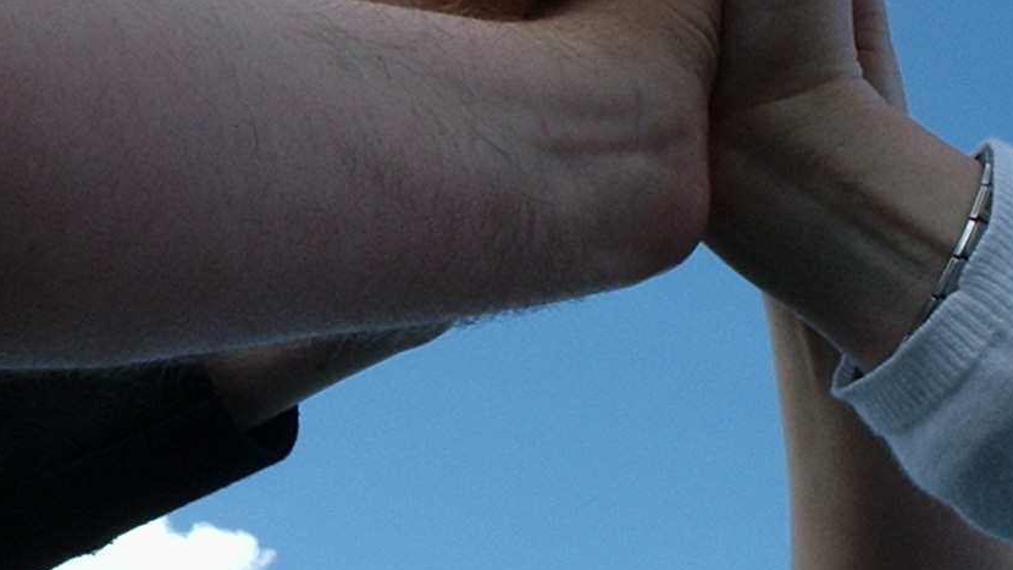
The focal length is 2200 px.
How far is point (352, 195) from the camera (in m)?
0.510
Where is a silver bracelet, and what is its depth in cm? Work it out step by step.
Location: (966, 239)
Edges: (912, 331), (995, 151)
Span in pixels = √((995 − 912)² + (331 − 151)²) = 198 px
True span ≈ 5.5 cm
Depth = focal length × true span ÷ span in pixels = 2200 × 5.5 ÷ 198 = 61.1 cm
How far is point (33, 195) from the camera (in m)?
0.453
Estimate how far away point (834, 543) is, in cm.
69.6
